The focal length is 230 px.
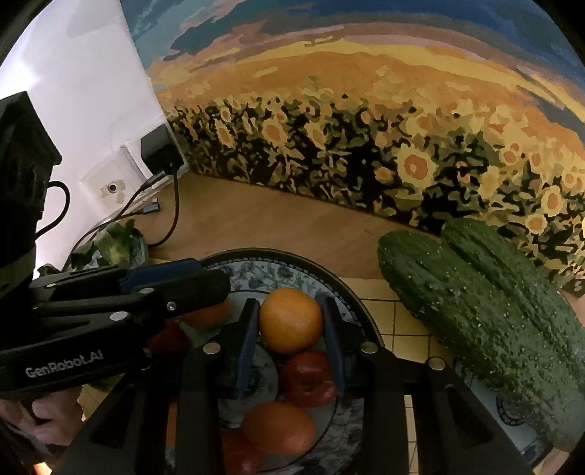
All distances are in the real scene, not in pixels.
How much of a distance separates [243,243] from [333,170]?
0.098 meters

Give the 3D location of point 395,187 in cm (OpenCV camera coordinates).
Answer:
(7.4, -3.6, 15.1)

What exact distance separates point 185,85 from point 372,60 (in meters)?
0.178

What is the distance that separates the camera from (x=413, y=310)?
0.307ft

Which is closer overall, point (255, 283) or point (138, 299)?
point (138, 299)

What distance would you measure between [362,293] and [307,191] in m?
0.107

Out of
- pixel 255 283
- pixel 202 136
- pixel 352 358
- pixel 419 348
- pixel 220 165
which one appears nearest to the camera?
pixel 352 358

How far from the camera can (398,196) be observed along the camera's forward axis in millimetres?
155

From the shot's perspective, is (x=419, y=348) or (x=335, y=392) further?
(x=419, y=348)

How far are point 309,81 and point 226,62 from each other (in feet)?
0.240

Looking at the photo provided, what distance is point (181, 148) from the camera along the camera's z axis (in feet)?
0.867

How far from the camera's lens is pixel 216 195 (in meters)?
0.253

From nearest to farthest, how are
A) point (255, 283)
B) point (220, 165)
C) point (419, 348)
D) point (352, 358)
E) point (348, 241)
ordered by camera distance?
point (352, 358) → point (419, 348) → point (255, 283) → point (348, 241) → point (220, 165)

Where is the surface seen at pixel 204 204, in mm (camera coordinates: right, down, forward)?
(-102, -38, 248)

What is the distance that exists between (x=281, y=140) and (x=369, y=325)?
0.151 meters

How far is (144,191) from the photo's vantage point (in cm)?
28.0

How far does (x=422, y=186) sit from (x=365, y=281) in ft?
0.253

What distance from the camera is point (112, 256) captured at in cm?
18.2

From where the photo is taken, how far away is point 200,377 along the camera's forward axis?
0.195ft

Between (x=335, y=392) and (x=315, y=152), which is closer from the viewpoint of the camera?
(x=335, y=392)

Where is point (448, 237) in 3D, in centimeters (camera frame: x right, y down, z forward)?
(8.9, -0.1, 10.8)

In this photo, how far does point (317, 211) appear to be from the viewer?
7.96 inches

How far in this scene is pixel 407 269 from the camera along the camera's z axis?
94 mm
